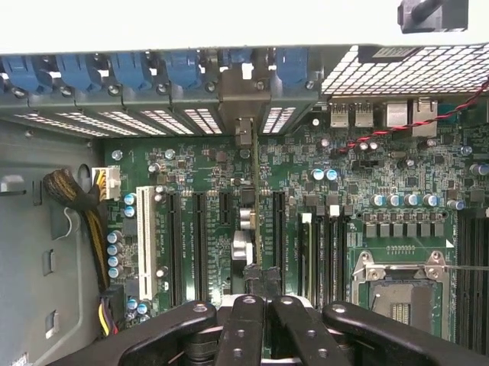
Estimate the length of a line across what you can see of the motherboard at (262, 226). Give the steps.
Physical size ≈ 27.1 cm
Edge pixels: (110, 231), (458, 221)
Size in the image = √((458 - 110)² + (231 - 221)²) = 348 px
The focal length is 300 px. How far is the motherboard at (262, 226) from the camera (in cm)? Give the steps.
Depth = focal length × physical size / size in the image = 300 × 27.1 / 348 = 23.4 cm
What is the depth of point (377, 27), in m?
0.082
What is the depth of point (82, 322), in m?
0.214
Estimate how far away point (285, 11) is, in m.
0.082
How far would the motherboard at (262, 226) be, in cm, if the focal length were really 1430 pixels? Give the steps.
Depth = focal length × physical size / size in the image = 1430 × 27.1 / 348 = 111.4 cm
